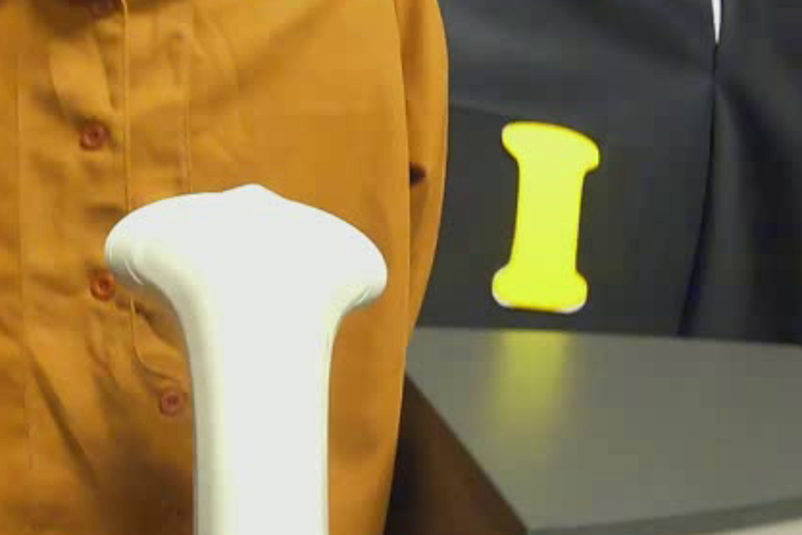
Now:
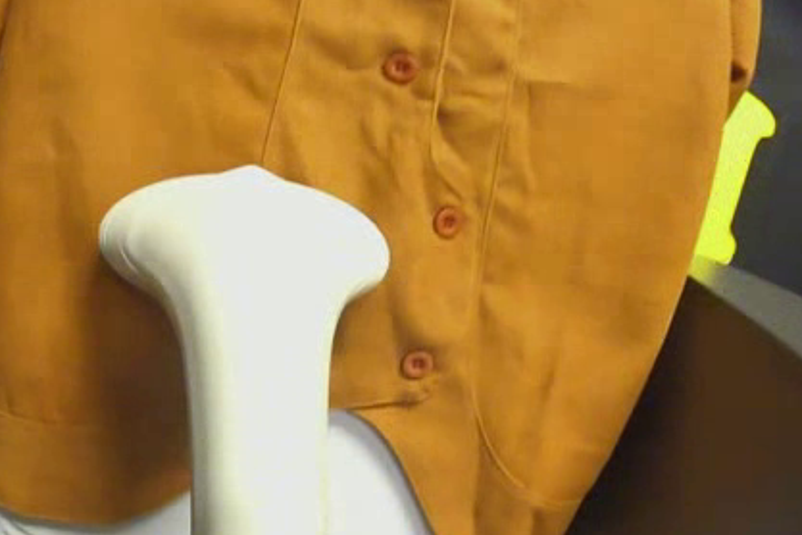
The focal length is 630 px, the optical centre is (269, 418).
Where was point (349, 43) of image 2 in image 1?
[61, 275]
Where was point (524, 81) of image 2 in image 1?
hidden
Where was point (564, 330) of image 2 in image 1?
hidden
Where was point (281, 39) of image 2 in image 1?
[13, 282]
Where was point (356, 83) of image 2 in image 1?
[74, 306]
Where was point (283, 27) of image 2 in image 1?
[12, 272]
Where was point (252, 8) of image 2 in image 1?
out of view
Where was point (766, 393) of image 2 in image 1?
[459, 486]
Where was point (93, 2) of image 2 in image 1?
out of view
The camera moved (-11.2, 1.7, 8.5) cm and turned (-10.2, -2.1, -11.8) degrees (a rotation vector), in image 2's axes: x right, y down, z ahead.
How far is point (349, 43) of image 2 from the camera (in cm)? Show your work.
In image 1: (61, 275)
Lens distortion: too large to triangulate
Depth by eye ≈ 22.5 cm
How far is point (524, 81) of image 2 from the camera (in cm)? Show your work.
In image 1: hidden, so can't triangulate
Depth by eye ≈ 22.9 cm
